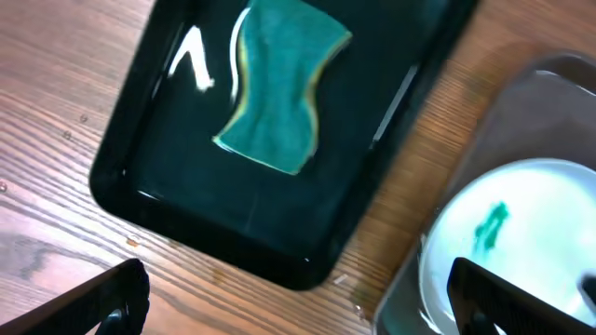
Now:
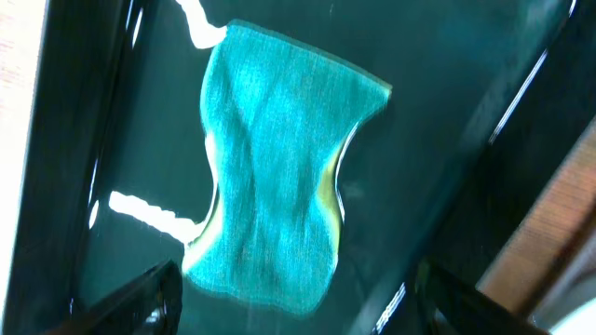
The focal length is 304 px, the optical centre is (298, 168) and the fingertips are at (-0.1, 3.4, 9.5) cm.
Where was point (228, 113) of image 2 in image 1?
[257, 35]
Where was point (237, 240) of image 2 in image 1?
[253, 118]
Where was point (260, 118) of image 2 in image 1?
[275, 40]
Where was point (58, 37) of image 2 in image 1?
out of view
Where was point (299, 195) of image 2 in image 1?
[294, 89]
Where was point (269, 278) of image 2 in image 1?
[270, 145]
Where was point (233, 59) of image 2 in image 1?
[263, 4]
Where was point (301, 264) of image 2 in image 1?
[292, 136]
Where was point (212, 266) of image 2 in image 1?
[237, 131]
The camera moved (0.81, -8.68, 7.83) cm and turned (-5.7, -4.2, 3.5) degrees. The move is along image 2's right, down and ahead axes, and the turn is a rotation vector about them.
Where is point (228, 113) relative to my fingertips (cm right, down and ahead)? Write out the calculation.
In image 1: (257, 35)
Lens distortion: small
Corrected for the turn = (257, 35) rotated by (5.7, 4.2, -3.5) degrees = (269, 1)
Disparity in y = 1 - 113 = -112 px
Pixels from centre = 1 - 168 = -167 px
Depth = (focal length · move down - pixels from centre · move ahead) / disparity = (304 · (-8.68) - (-167) · 7.83) / (-112) = (-2638.72 - (-1307.61)) / (-112) = -1331.11 / (-112) = 11.9 cm
Right of the camera = (x - centre x) · depth / focal length = (228 - 298) · 11.9 / 304 = -2.7 cm
Down from the camera = (y - centre y) · depth / focal length = (113 - 168) · 11.9 / 304 = -2.2 cm
From the fingertips = (right, down, depth) - fingertips = (-2.7, -2.2, 11.9) - (-0.1, 3.4, 9.5) = (-2.6, -5.6, 2.4) cm
Would closing now pinch that exact spot? no
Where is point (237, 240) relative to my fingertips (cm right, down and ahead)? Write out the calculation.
In image 1: (253, 118)
Lens distortion: small
Corrected for the turn = (253, 118) rotated by (5.7, 4.2, -3.5) degrees = (271, 89)
Disparity in y = 89 - 240 = -151 px
Pixels from centre = 89 - 168 = -79 px
Depth = (focal length · move down - pixels from centre · move ahead) / disparity = (304 · (-8.68) - (-79) · 7.83) / (-151) = (-2638.72 - (-618.57)) / (-151) = -2020.15 / (-151) = 13.4 cm
Right of the camera = (x - centre x) · depth / focal length = (237 - 298) · 13.4 / 304 = -2.7 cm
Down from the camera = (y - centre y) · depth / focal length = (240 - 168) · 13.4 / 304 = 3.2 cm
From the fingertips = (right, down, depth) - fingertips = (-2.7, 3.2, 13.4) - (-0.1, 3.4, 9.5) = (-2.6, -0.2, 3.9) cm
Would closing now pinch that exact spot? no
